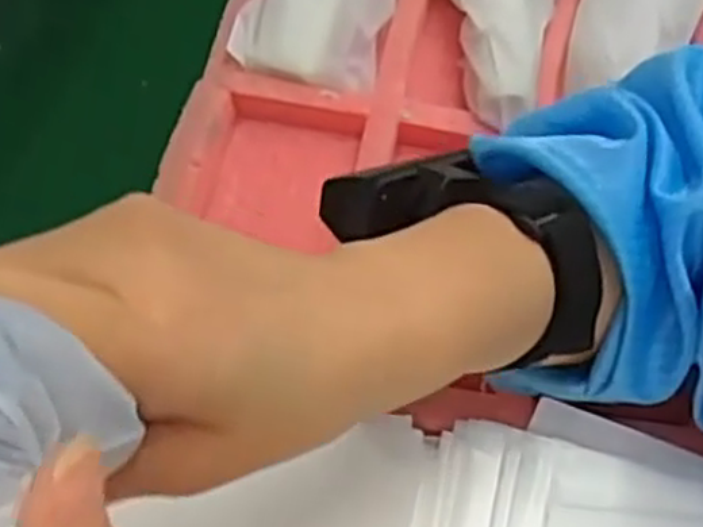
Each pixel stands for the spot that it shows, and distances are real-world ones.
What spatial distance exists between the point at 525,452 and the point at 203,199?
7.62 inches

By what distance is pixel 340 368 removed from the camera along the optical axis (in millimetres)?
270

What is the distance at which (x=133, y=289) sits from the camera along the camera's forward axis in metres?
0.225

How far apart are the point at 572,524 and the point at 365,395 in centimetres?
13.7

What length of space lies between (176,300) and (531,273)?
144mm

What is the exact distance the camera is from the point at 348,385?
0.273 metres

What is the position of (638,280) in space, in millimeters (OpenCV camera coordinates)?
(101, 6, 348)

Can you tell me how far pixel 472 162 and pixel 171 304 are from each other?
0.197 meters

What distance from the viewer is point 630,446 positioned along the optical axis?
394 millimetres

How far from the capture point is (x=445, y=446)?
1.299ft

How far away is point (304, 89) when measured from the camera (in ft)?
1.643

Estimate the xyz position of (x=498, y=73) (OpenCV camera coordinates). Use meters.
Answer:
(0.071, -0.092, 0.481)

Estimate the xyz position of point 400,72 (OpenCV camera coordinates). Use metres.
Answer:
(0.025, -0.098, 0.507)

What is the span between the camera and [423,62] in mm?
536

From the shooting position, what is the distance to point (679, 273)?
1.160 feet

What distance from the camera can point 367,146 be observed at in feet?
1.639
